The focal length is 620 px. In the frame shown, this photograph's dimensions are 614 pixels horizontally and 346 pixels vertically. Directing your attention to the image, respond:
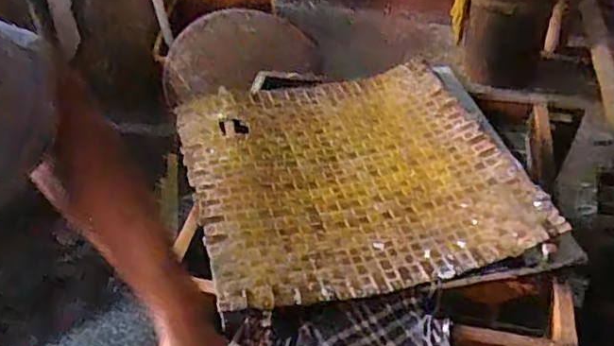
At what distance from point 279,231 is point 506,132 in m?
0.56

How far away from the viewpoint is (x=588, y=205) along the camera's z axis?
1836 millimetres

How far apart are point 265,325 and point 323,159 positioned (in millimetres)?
345

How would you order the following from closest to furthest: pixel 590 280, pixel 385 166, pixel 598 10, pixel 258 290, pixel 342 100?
pixel 258 290
pixel 385 166
pixel 342 100
pixel 590 280
pixel 598 10

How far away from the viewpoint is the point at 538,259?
2.896ft

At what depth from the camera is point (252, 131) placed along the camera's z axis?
1065 mm

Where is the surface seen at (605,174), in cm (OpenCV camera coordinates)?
(82.9, 0.4, 175.3)

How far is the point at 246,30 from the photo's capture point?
2130mm

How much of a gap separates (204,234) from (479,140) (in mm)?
495

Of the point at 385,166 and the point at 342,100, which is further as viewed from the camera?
the point at 342,100

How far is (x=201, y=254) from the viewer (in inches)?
33.66

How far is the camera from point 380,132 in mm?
1094

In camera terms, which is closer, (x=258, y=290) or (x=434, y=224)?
(x=258, y=290)

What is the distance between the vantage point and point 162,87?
1.92 metres

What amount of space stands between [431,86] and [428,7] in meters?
1.68

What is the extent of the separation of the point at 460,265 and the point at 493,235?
72 millimetres

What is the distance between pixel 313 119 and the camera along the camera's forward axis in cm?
111.8

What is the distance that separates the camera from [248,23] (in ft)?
7.05

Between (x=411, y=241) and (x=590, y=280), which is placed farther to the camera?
(x=590, y=280)

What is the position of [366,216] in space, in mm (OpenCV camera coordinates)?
(90, 67, 952)

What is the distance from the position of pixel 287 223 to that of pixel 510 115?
0.55 metres

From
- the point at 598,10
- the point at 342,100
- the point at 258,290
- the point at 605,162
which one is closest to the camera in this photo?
the point at 258,290

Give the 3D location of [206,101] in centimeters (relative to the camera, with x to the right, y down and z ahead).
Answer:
(-18.6, -13.2, 113.9)
